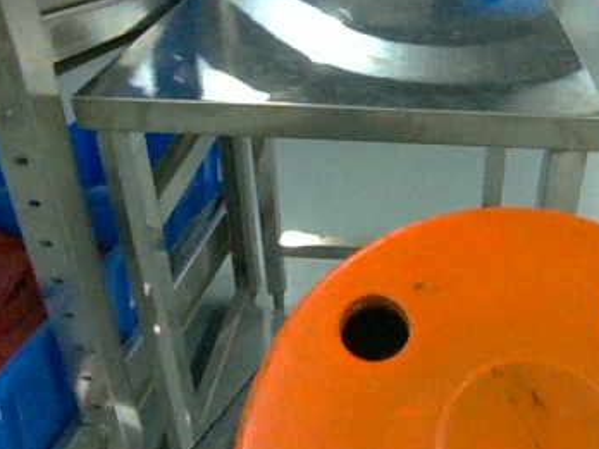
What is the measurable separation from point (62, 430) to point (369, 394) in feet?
3.088

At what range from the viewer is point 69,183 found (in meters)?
0.738

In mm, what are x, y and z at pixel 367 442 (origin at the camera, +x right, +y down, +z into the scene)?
(7, 23, 73)

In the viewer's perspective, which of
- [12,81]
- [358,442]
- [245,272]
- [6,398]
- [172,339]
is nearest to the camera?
[358,442]

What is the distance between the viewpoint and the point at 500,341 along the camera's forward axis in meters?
0.077

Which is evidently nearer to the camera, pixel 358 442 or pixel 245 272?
pixel 358 442

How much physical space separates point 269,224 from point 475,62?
2.584ft

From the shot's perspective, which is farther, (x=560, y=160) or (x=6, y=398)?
(x=6, y=398)

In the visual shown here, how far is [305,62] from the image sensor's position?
805 millimetres

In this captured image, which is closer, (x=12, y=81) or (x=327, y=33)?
(x=12, y=81)

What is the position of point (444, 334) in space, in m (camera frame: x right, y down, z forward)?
(0.017, 0.013, 0.078)

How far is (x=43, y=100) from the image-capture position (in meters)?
0.680

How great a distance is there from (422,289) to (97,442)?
93.5 cm

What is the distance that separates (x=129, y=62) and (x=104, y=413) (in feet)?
1.417

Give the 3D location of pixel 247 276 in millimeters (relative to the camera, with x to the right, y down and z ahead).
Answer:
(-114, 115, 1594)

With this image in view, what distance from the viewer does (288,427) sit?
0.075 m

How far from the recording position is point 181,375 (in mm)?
977

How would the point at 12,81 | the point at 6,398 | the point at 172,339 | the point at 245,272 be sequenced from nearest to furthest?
1. the point at 12,81
2. the point at 6,398
3. the point at 172,339
4. the point at 245,272

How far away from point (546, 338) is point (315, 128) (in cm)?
63.4

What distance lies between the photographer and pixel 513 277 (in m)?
0.080

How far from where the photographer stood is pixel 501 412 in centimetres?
7.3

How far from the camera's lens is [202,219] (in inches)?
59.96

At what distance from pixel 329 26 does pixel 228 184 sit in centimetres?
60.6
